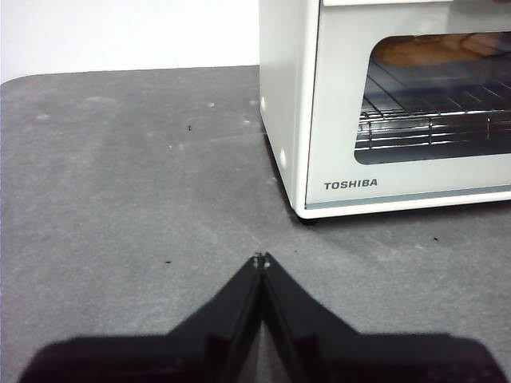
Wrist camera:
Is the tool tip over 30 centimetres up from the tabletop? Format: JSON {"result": false}
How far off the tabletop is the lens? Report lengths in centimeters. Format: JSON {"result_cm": 20.3}
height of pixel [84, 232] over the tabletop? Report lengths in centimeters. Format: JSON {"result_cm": 0.0}
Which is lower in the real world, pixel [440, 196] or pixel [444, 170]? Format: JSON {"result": "pixel [440, 196]"}
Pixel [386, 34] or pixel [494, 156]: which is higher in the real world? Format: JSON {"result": "pixel [386, 34]"}
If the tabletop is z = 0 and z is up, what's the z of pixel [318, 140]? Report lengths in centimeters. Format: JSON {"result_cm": 9.0}
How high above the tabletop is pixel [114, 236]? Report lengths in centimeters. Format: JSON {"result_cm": 0.0}
